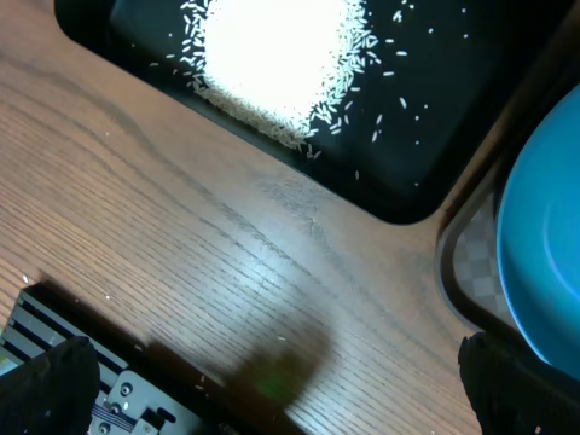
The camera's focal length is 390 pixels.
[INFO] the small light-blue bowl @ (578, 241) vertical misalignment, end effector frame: Down 1.8 inches
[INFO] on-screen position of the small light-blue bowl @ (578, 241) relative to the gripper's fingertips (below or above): Above
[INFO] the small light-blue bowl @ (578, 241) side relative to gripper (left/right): Right
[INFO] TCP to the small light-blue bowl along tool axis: 5.5 inches
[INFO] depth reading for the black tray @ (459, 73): 9.5 inches
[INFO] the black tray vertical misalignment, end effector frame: Up 1.8 inches
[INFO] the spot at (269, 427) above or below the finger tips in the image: Below
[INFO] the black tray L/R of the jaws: Right
